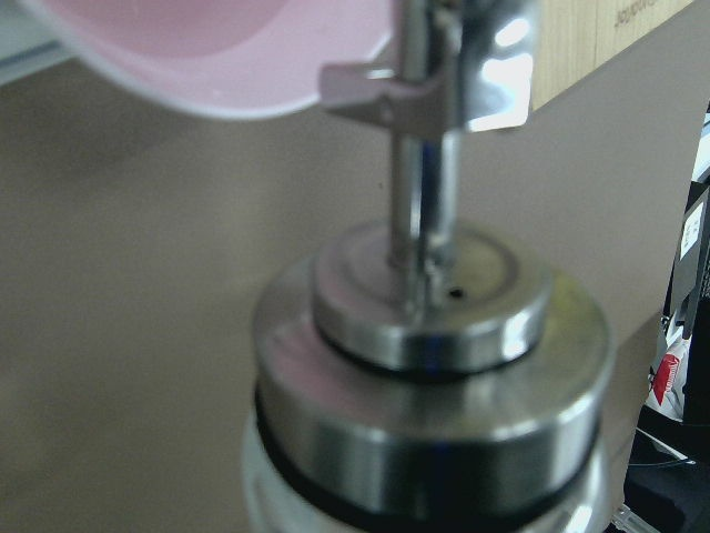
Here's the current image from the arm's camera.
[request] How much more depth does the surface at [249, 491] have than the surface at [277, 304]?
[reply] Approximately 9.9 cm.
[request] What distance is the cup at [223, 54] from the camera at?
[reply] Approximately 10.5 cm.
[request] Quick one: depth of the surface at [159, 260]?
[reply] Approximately 21.7 cm.
